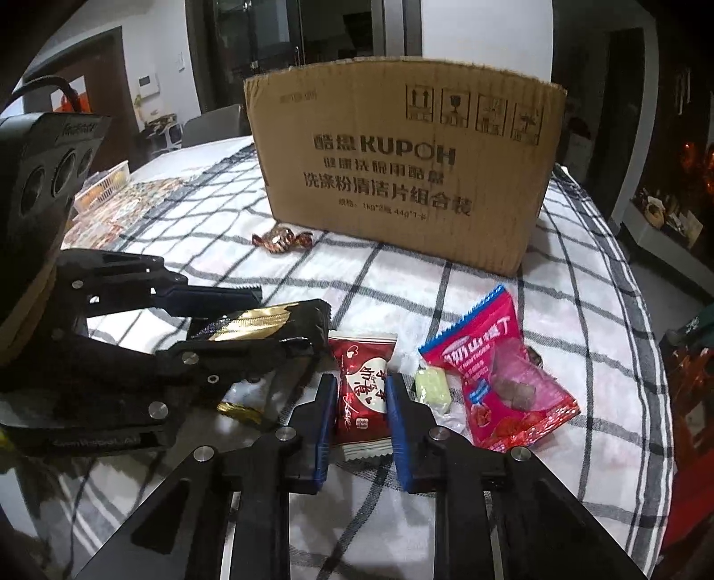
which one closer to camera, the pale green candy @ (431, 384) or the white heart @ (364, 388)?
The white heart.

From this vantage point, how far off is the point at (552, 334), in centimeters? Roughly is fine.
I'd say 16 cm.

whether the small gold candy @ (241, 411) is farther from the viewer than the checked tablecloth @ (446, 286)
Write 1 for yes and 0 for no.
0

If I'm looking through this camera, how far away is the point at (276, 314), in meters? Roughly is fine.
Depth: 0.14 m.

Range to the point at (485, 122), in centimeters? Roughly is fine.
Somewhere near 12 cm.

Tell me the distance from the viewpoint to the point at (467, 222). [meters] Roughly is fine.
The camera is 0.18 m from the point at (467, 222).

